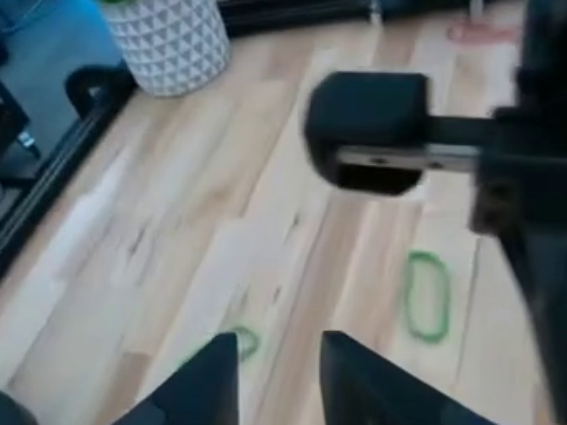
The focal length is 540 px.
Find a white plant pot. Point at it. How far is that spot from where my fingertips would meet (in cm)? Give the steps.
Where the fingertips would meet: at (284, 357), depth ≈ 11.0 cm
White plant pot: at (167, 25), depth ≈ 61.1 cm
Ahead = object depth - fingertip depth = 61.1 - 11.0 = 50.1 cm
Right of the fingertips ≈ -8.7 cm
Down from the fingertips ≈ -29.2 cm
Straight-line distance = sqrt(ahead^2 + right^2 + down^2) = sqrt(50.1^2 + (-8.7)^2 + (-29.2)^2) = 58.6 cm
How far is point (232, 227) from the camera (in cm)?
49.1
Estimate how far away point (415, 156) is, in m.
0.184
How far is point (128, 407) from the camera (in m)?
0.406
